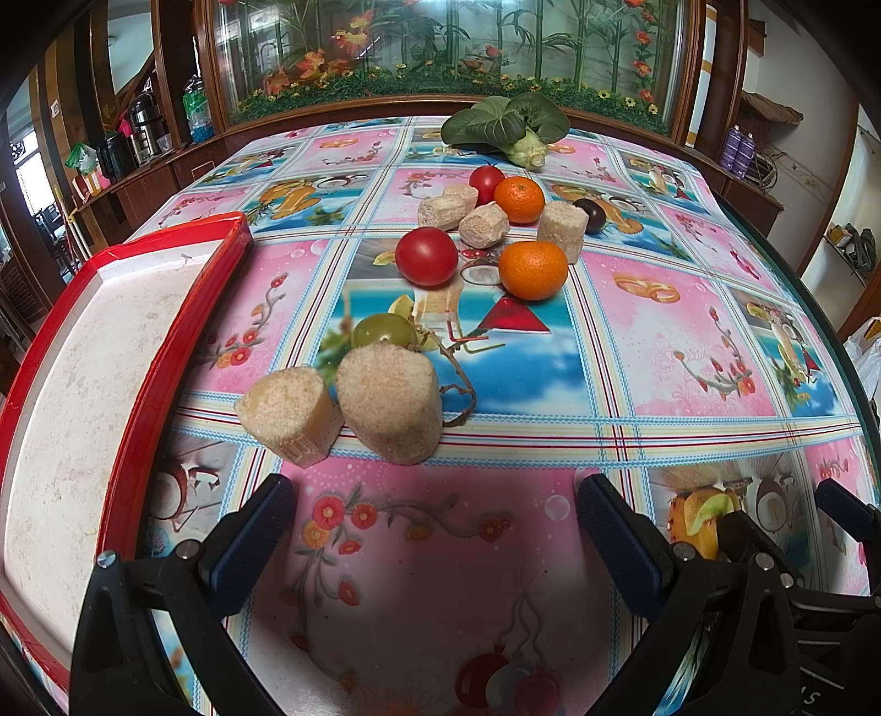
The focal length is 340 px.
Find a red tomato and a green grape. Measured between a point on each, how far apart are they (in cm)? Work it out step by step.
Red tomato: at (427, 257), depth ≈ 15.6 cm
Green grape: at (380, 326), depth ≈ 12.5 cm
Difference across the image ≈ 4.2 cm
Depth difference = 15.6 - 12.5 = 3.1 cm
Distance = sqrt(difference across the image^2 + depth difference^2) = sqrt(4.2^2 + 3.1^2) = 5.2 cm
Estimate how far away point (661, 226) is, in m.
0.24
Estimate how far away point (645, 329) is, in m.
0.16
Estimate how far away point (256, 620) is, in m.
0.08
